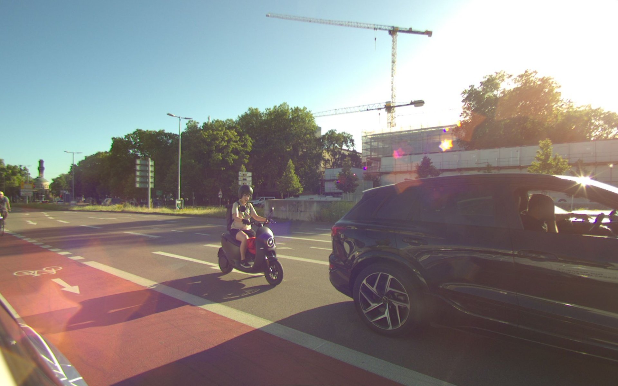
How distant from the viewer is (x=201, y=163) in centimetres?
6268

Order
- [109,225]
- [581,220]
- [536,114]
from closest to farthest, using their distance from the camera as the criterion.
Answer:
[581,220] < [109,225] < [536,114]

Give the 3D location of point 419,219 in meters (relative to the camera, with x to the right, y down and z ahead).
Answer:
(1.17, 0.28, 3.25)

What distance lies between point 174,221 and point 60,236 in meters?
7.77

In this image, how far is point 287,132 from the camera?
78.6 metres

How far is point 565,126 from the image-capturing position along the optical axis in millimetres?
45258

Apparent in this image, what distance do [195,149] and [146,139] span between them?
64.2 ft

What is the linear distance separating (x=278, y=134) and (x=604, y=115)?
61.9 meters

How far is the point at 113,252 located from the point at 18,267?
2.01m

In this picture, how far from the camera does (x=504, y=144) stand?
160 feet

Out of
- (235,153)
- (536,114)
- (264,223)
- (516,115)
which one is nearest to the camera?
(264,223)

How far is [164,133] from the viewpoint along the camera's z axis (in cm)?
7841

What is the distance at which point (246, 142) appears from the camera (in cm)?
6832

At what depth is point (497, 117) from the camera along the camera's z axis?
182 feet

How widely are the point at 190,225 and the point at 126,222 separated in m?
6.06

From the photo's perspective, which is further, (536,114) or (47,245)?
(536,114)

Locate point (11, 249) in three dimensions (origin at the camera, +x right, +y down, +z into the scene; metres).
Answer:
(-8.77, 1.68, 9.63)

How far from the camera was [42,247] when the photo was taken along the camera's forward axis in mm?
10035

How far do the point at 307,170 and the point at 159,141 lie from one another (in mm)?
35691

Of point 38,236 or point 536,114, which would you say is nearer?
point 38,236

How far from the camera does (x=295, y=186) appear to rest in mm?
41836

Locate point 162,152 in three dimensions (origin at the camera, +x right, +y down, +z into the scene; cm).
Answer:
(-3309, -898, 7502)

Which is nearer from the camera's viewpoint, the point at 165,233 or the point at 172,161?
the point at 165,233
